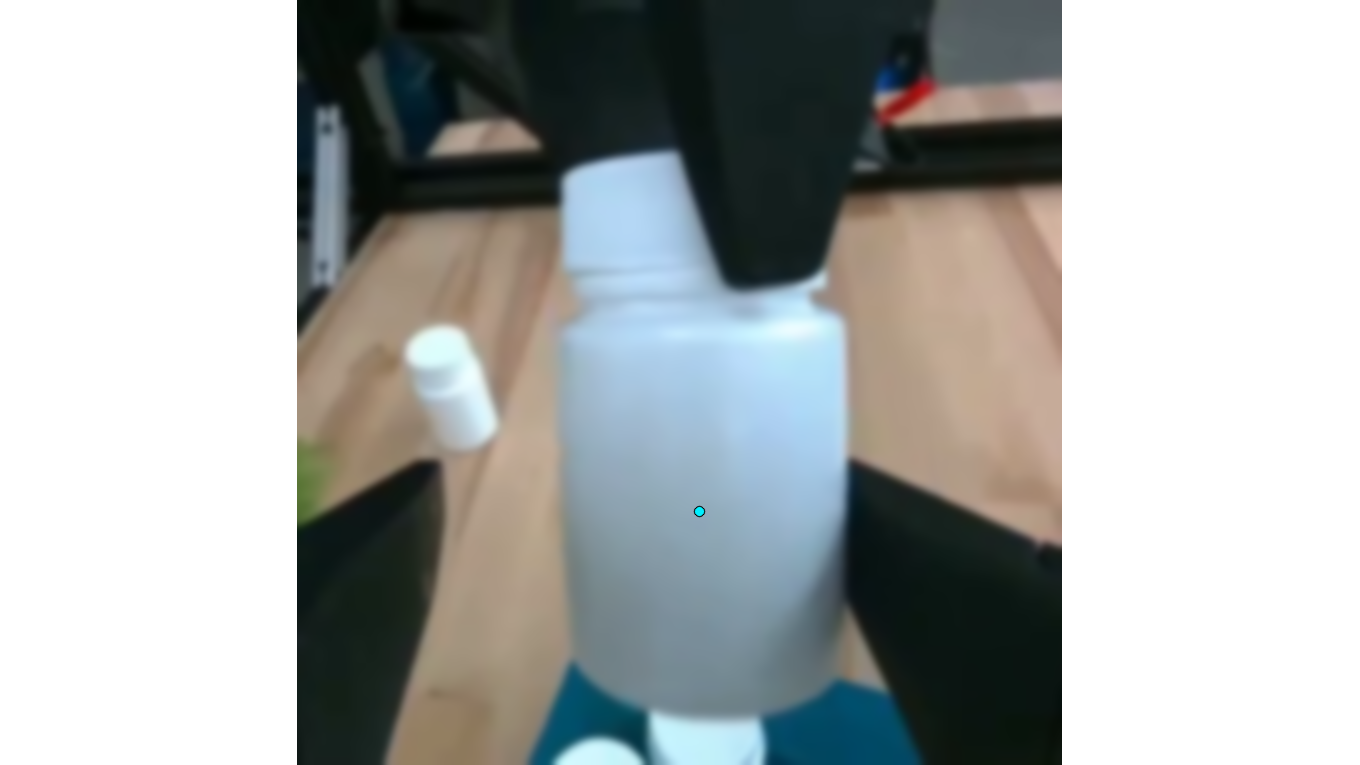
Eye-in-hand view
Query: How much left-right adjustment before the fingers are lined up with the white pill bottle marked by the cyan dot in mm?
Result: 3 millimetres right
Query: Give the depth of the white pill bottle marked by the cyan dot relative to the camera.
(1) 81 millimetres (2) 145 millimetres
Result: 1
